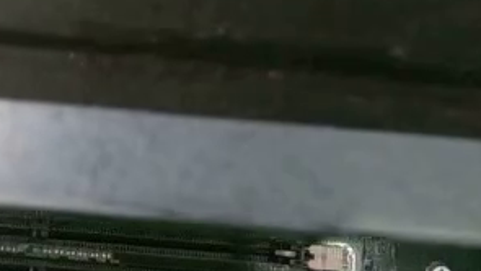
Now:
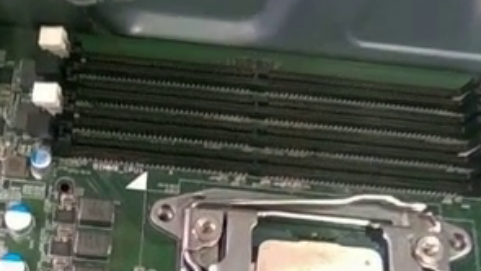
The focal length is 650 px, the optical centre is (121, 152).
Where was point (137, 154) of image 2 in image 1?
out of view
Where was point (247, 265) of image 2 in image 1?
out of view
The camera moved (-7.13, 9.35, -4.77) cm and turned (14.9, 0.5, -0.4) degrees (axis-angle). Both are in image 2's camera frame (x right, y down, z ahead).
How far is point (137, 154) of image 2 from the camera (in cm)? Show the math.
In image 1: out of view, so can't triangulate
Depth ≈ 20.9 cm
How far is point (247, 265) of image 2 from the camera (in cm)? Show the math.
In image 1: out of view, so can't triangulate
Depth ≈ 19.3 cm
